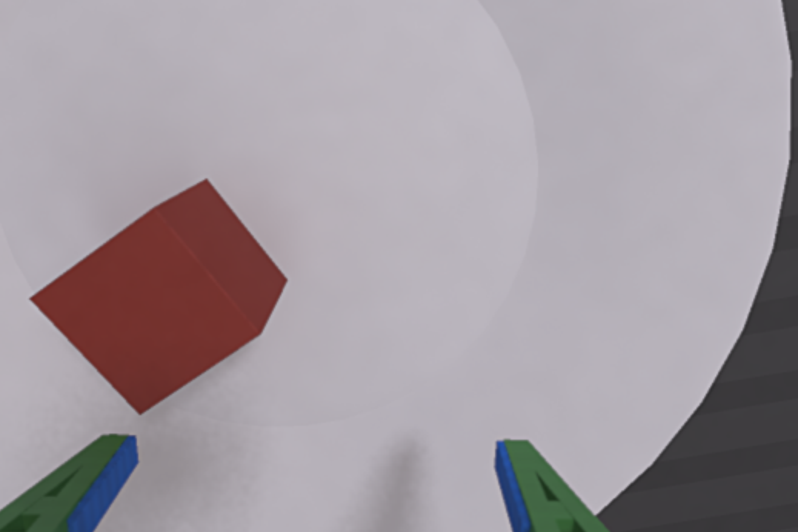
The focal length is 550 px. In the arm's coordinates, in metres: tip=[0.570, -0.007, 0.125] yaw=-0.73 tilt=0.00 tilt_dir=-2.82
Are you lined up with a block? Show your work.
Block: pixel (166, 297)
Spot straight below the gripper: (341, 328)
Gap right in the picture: about -0.031 m
Gap up in the picture: about 0.020 m
Picture right, in the arm's axes = (cos(yaw), sin(yaw)) = (cos(-0.73), sin(-0.73)) = (0.745, -0.667)
Picture up, in the arm's axes = (-sin(yaw), cos(yaw)) = (0.667, 0.745)
Move = gap right * picture right + gap up * picture up = -0.031 * (0.745, -0.667) + 0.020 * (0.667, 0.745) = (-0.010, 0.036) m
Goal = tip + move = (0.570, -0.007) + (-0.010, 0.036) = (0.560, 0.029) m
Length of the move = sqrt((-0.010)^2 + 0.036^2) = 0.037 m
Lined up (within 0.02 m)? 0.037 >= 0.02, so no
